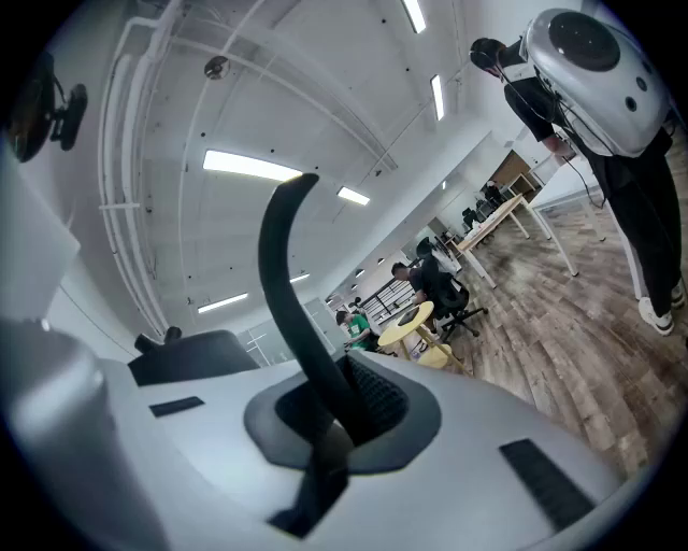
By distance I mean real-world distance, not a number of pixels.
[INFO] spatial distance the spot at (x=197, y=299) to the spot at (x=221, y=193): 3.25 m
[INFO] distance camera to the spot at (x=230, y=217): 2.80 m
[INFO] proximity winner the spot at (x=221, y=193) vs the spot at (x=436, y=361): The spot at (x=436, y=361)
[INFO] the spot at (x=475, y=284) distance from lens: 2.50 m
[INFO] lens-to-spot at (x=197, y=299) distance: 3.63 m
